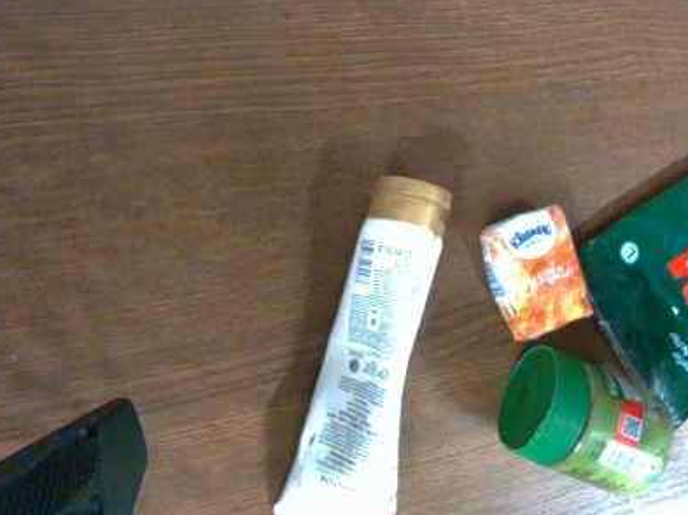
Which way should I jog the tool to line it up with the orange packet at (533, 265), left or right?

right

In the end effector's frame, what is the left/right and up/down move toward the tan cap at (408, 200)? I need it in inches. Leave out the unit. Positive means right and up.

(-0.4, -2.2)

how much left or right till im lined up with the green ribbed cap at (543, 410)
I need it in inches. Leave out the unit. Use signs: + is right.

2.6

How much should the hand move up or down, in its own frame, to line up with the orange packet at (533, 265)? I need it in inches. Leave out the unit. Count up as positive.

-4.1

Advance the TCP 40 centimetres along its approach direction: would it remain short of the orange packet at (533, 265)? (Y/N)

N

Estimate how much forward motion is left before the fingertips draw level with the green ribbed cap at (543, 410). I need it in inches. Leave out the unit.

6.6

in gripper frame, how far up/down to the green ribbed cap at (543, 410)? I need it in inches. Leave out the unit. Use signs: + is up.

-6.2

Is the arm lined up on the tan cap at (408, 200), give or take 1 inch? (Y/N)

N

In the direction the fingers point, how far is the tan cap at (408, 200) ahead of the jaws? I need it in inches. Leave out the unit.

8.9

